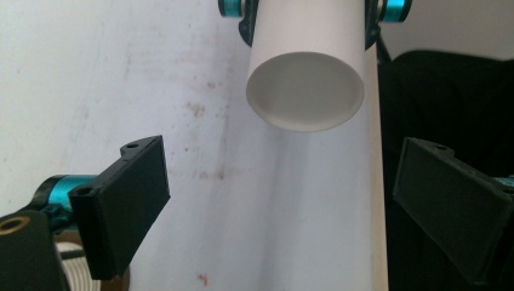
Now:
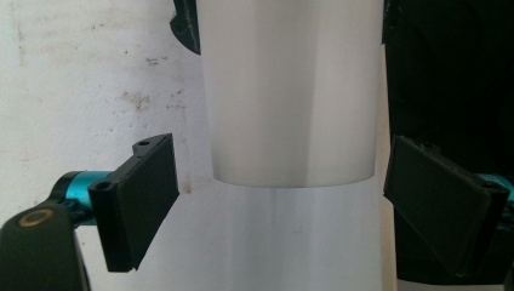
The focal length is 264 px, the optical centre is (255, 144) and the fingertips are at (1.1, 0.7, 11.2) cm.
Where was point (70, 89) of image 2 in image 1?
[152, 97]
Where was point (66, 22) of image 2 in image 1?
[159, 56]
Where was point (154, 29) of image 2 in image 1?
[217, 65]
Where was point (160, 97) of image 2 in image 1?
[212, 108]
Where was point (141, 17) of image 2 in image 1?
[208, 57]
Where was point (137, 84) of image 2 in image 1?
[198, 98]
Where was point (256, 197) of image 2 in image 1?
[272, 187]
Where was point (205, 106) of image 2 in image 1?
[243, 117]
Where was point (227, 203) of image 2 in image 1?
[249, 190]
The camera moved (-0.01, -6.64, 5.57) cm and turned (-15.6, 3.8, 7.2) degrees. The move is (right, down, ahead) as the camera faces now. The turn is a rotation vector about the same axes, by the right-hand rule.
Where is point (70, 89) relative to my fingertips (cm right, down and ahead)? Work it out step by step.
Match in image 1: (152, 97)
Lens distortion: small
Corrected for the turn = (152, 97) rotated by (15.6, -3.8, -7.2) degrees = (111, 31)
Shift in y = 31 - 89 = -58 px
Pixels from centre = 31 - 144 = -113 px
Depth = (focal length × move down - pixels from centre × move ahead) / shift = (264 × (-6.64) - (-113) × 5.57) / (-58) = (-1752.96 - (-629.41)) / (-58) = -1123.55 / (-58) = 19.4 cm
Right of the camera ≈ -13.8 cm
Down from the camera ≈ -4.1 cm
Offset = (right, down, depth) - fingertips = (-13.8, -4.1, 19.4) - (1.1, 0.7, 11.2) = (-14.9, -4.8, 8.2) cm
Between the fingers? no
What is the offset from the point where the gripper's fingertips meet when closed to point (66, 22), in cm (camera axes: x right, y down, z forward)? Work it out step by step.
Match in image 1: (159, 56)
Lens distortion: small
Corrected for the turn = (159, 56) rotated by (15.6, -3.8, -7.2) degrees = (106, -21)
Shift in y = -21 - 22 = -43 px
Pixels from centre = -21 - 144 = -165 px
Depth = (focal length × move down - pixels from centre × move ahead) / shift = (264 × (-6.64) - (-165) × 5.57) / (-43) = (-1752.96 - (-919.05)) / (-43) = -833.91 / (-43) = 19.4 cm
Right of the camera ≈ -14.2 cm
Down from the camera ≈ -9.1 cm
Offset = (right, down, depth) - fingertips = (-14.2, -9.1, 19.4) - (1.1, 0.7, 11.2) = (-15.3, -9.8, 8.2) cm
Between the fingers? no
